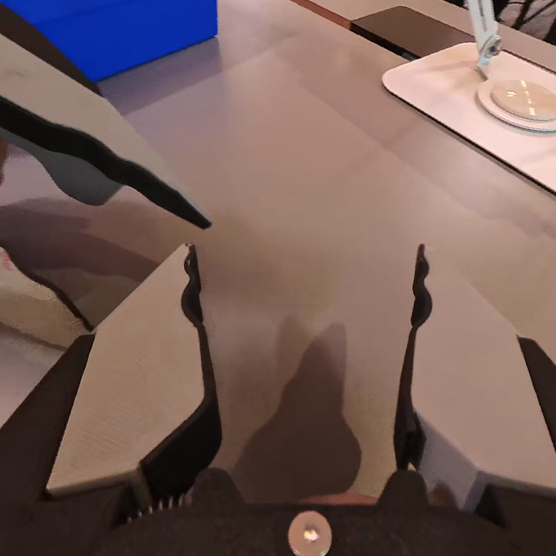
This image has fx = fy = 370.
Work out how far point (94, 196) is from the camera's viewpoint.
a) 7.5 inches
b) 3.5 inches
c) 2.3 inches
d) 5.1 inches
a
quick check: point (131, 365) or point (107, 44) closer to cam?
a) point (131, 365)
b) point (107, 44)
a
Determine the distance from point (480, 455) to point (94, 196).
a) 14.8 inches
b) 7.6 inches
b
